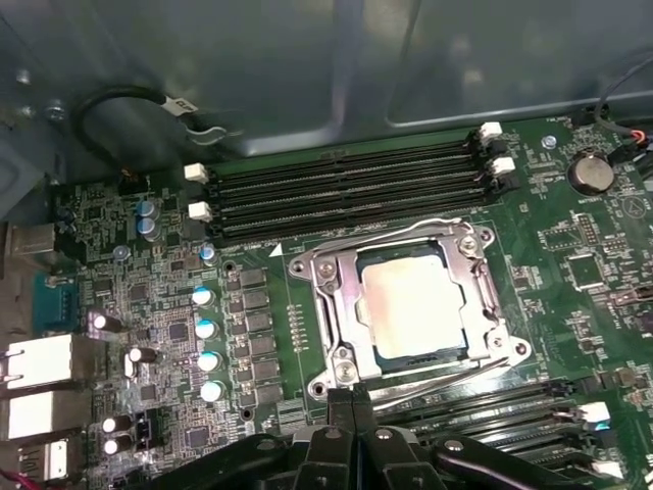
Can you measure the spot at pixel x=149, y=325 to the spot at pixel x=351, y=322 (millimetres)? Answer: It comes to 91 mm.
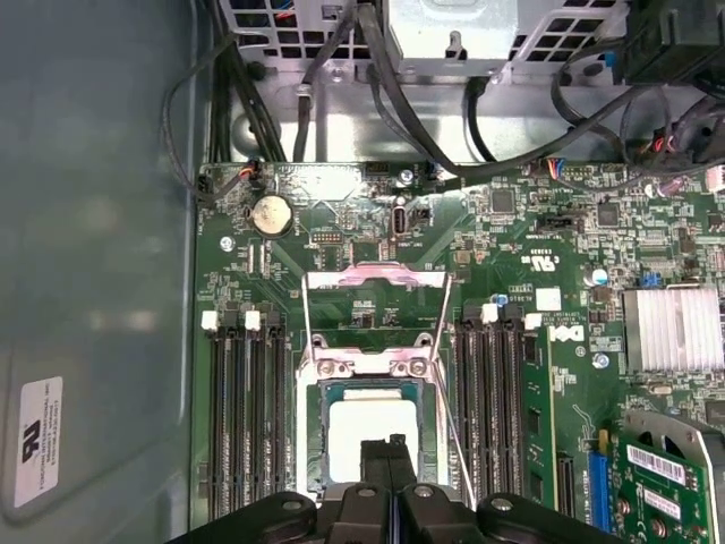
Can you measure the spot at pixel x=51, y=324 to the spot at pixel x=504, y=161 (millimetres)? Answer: It comes to 211 mm.
